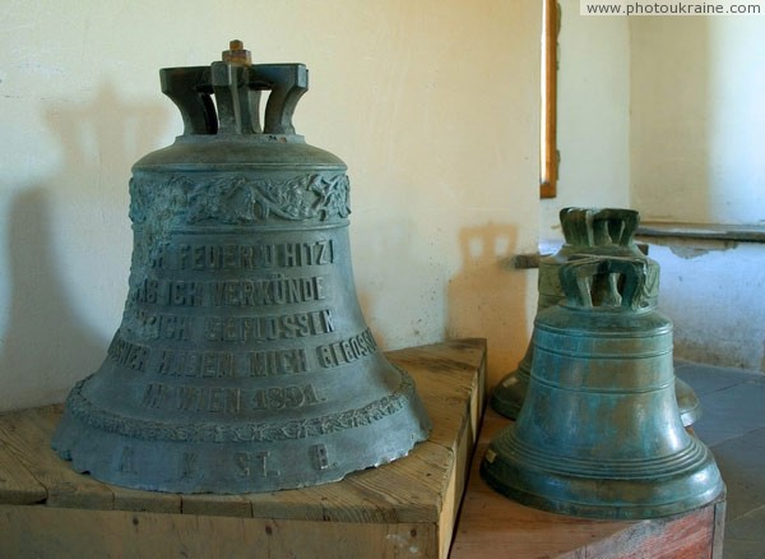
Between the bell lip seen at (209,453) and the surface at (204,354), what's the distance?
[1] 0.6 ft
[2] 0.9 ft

[1]

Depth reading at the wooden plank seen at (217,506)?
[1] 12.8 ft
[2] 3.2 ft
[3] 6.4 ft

[3]

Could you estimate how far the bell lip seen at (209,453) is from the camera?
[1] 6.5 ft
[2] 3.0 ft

[1]

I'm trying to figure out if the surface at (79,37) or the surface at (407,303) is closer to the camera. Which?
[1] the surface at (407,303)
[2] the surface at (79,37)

[2]

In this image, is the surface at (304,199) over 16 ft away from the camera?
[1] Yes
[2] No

[2]

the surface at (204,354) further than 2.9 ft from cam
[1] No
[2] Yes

[2]

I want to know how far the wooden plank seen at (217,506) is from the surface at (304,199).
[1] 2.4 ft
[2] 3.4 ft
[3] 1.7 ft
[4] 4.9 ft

[3]

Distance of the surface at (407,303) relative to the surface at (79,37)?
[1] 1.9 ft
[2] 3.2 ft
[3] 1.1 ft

[2]

